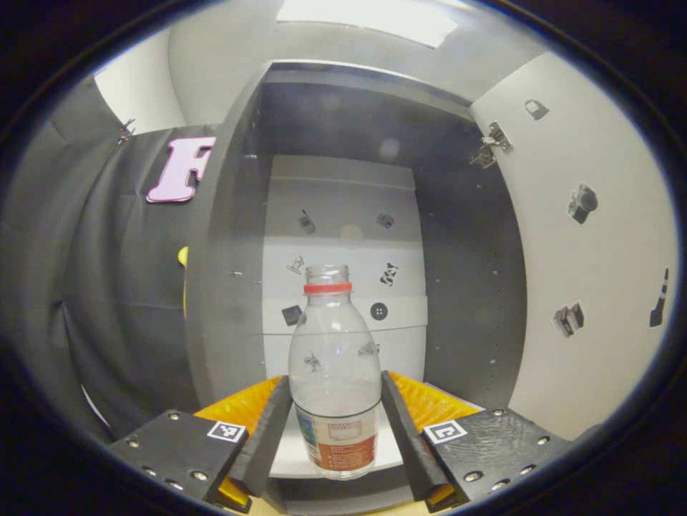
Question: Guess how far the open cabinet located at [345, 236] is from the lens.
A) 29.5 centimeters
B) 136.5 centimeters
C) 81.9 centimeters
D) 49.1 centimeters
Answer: D

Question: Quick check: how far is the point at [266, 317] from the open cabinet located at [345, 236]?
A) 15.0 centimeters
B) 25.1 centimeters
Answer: B

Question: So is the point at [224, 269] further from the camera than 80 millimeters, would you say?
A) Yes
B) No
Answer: A

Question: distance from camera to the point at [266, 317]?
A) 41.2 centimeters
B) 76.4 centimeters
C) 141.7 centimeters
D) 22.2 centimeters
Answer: A

